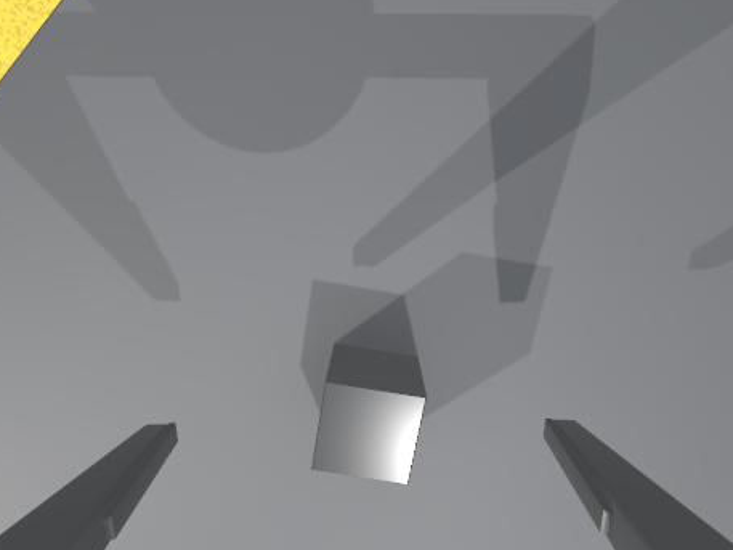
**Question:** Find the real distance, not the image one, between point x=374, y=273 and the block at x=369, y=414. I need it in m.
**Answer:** Around 0.048 m.

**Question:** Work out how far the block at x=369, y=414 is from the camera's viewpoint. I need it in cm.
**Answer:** Around 14.1 cm.

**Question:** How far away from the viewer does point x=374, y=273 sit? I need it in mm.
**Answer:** Around 163 mm.

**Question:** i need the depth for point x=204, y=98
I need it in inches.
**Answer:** Around 5.9 in.

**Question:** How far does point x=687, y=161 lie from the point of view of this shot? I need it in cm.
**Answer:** Around 15.2 cm.

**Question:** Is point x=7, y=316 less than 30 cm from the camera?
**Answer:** Yes.

